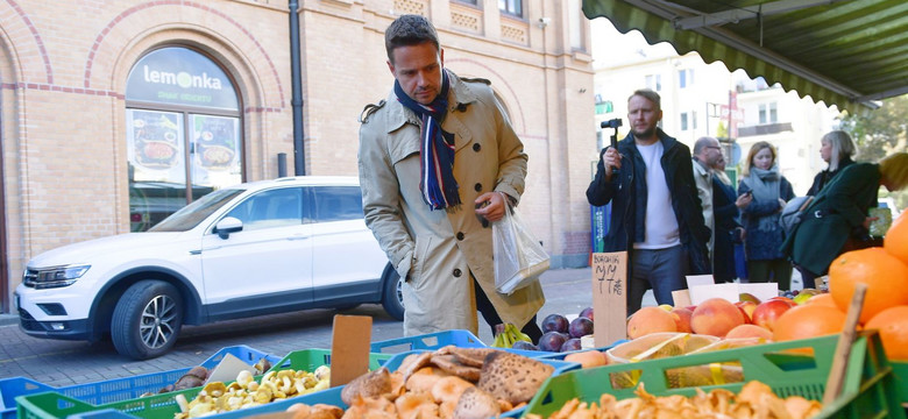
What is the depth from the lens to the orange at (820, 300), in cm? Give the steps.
Opposite edges: (804, 303), (836, 307)
True span across the view: about 8.7 cm
Apparent span = sqrt((836 - 804)^2 + (307 - 303)^2) = 32 px
Focal length: about 650 px
Depth = focal length * true span / apparent span = 650 * 8.7 / 32 = 176.7 cm
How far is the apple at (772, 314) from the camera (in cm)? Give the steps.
Opposite edges: (783, 297), (756, 325)
True span across the view: about 12.2 cm
Apparent span = sqrt((783 - 756)^2 + (325 - 297)^2) = 39 px
Depth = focal length * true span / apparent span = 650 * 12.2 / 39 = 203.3 cm
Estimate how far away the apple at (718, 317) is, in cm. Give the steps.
Opposite edges: (690, 319), (746, 319)
True span across the view: about 18.0 cm
Apparent span = 746 - 690 = 56 px
Depth = focal length * true span / apparent span = 650 * 18.0 / 56 = 208.9 cm
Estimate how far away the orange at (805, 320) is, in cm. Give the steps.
Opposite edges: (773, 326), (846, 316)
True span across the view: about 17.4 cm
Apparent span = sqrt((846 - 773)^2 + (326 - 316)^2) = 74 px
Depth = focal length * true span / apparent span = 650 * 17.4 / 74 = 152.8 cm
